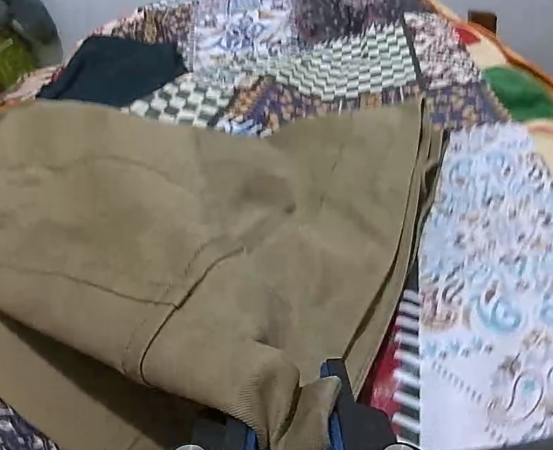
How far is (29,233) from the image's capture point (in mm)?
159

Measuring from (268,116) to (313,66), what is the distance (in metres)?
0.215

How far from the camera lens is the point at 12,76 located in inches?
59.32

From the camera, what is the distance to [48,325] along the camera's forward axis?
13.2 centimetres

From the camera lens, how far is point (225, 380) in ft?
0.320

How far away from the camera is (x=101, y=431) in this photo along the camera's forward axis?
121mm

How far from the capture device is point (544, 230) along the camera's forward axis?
209 mm

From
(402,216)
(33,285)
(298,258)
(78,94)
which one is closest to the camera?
(33,285)

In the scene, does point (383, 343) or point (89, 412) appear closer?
point (89, 412)

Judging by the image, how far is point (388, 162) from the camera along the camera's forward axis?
0.283 meters

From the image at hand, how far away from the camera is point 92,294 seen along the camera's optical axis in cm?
13.3

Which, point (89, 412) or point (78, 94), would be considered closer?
point (89, 412)

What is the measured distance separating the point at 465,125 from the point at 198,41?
57.5 centimetres

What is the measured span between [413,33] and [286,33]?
22.3 cm

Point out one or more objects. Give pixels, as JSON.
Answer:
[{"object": "pants", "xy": [159, 225]}]

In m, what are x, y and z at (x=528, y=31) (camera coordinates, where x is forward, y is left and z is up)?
(1.409, -1.000, 0.807)

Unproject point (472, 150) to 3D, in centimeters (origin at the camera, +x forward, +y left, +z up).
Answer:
(29.4, -14.3, 5.8)

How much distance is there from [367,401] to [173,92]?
14.87 inches
